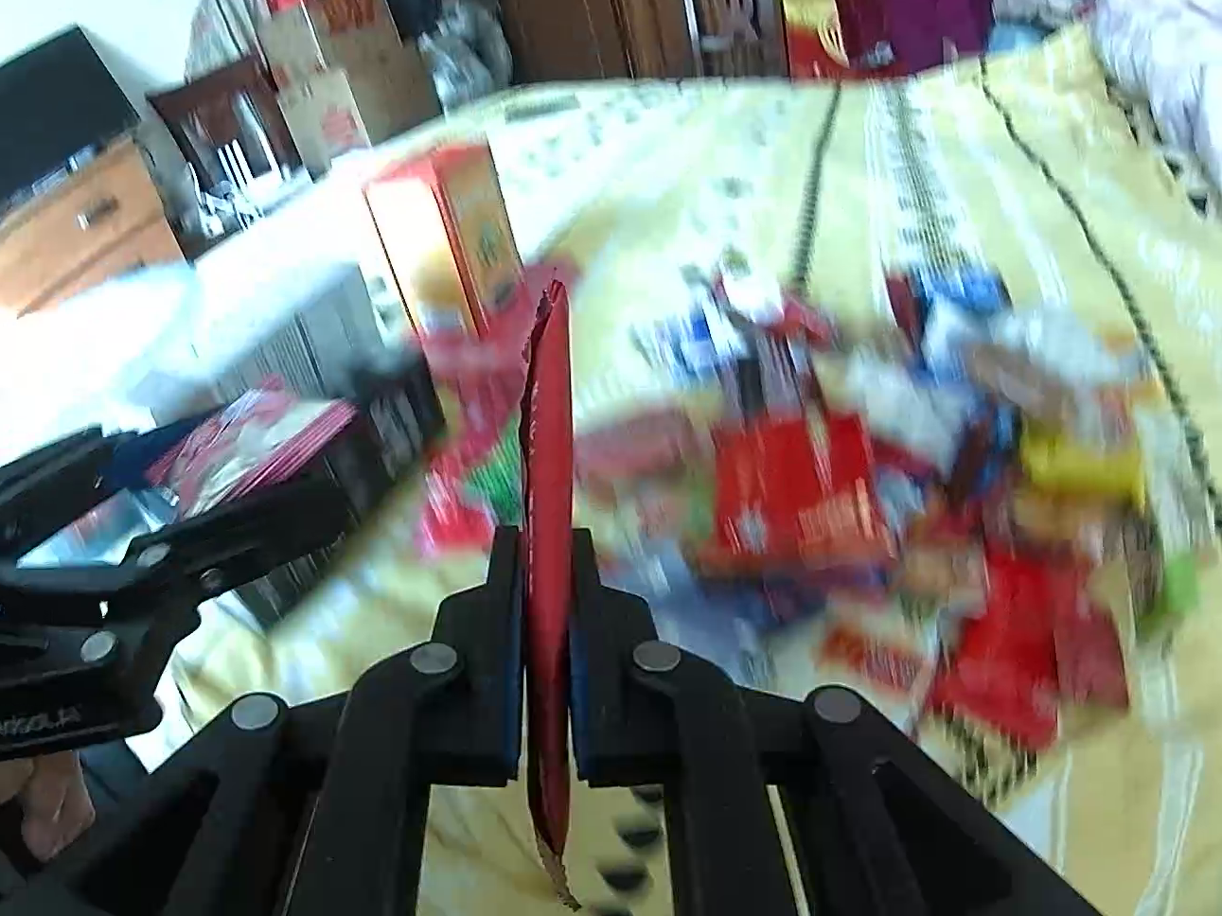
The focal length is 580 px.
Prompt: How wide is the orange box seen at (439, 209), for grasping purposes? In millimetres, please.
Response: Around 99 mm across.

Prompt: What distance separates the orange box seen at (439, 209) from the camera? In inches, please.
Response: 15 in, roughly.

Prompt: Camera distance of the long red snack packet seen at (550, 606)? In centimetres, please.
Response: About 9 cm.

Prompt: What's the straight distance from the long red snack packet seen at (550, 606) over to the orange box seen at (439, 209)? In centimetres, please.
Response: Best guess: 34 cm.

